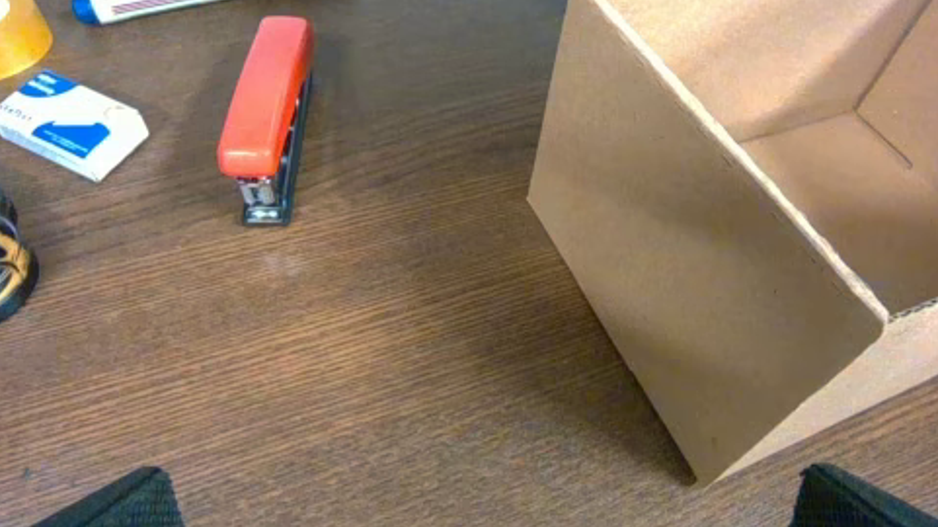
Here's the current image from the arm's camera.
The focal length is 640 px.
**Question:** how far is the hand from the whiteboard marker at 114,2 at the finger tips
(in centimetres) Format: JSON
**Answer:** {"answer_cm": 31.9}

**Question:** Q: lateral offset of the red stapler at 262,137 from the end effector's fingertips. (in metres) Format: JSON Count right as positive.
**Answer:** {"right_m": -0.080}

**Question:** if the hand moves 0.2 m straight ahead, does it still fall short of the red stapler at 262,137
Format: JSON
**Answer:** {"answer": false}

